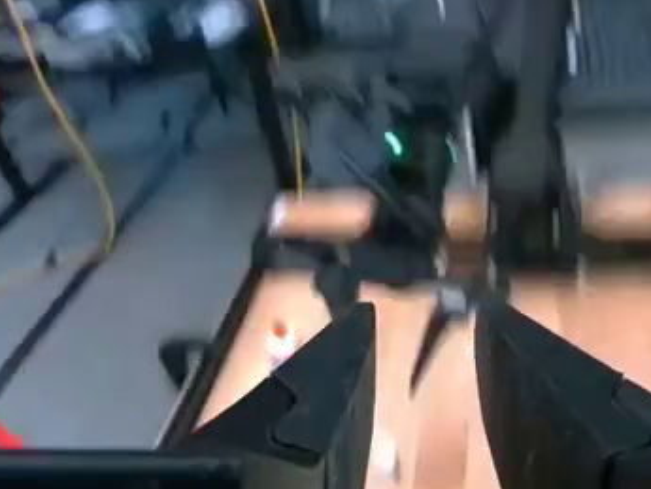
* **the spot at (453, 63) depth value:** 0.45 m
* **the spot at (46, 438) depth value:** 1.91 m
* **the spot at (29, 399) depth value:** 2.06 m
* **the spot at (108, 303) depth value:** 2.38 m
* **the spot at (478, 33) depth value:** 0.46 m
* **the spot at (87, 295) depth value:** 2.45 m
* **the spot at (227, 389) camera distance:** 0.70 m
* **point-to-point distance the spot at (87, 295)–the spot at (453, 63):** 2.27 m
